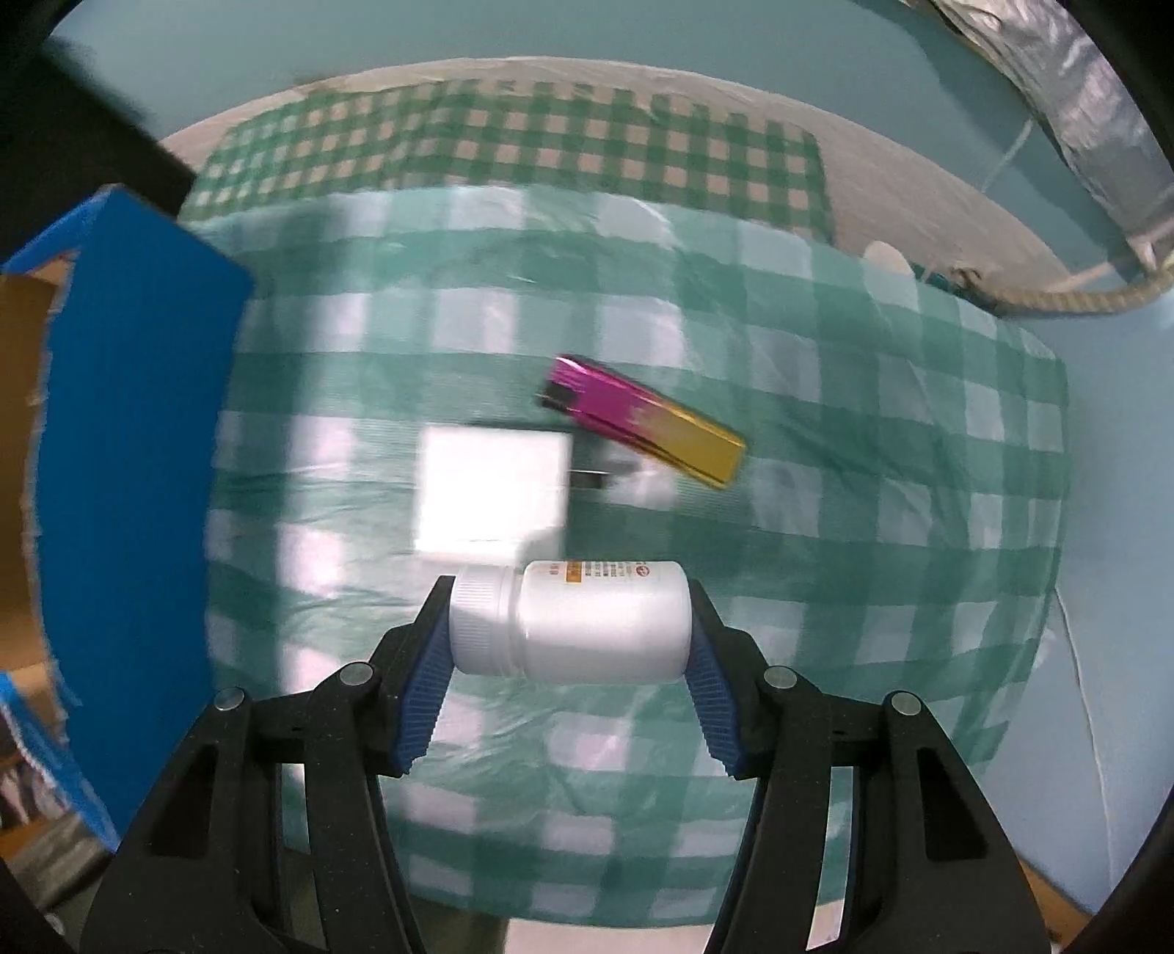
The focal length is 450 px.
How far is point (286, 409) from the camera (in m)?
0.183
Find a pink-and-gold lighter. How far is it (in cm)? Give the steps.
Location: (646, 420)
Endpoints: (549, 373), (739, 470)
Apparent size = √((739 - 549)² + (470 - 373)²) = 213 px
Actual size ≈ 8.2 cm
Distance = focal length × actual size / apparent size = 450 × 8.2 / 213 = 17.3 cm
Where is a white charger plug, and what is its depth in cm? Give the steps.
Location: (492, 489)
Endpoints: (413, 494), (568, 501)
Apparent size = √((568 - 413)² + (501 - 494)²) = 155 px
Actual size ≈ 5.4 cm
Distance = focal length × actual size / apparent size = 450 × 5.4 / 155 = 15.7 cm
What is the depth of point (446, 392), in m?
0.181
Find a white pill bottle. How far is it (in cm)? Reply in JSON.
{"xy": [580, 621], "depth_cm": 10.6}
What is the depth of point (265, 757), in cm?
5.8
